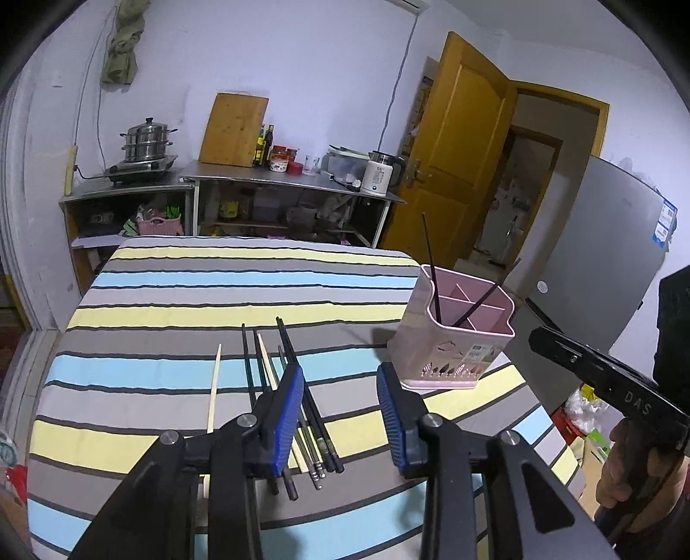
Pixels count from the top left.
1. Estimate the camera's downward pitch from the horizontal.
approx. 29 degrees
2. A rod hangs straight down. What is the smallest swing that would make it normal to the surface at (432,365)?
approx. 88 degrees
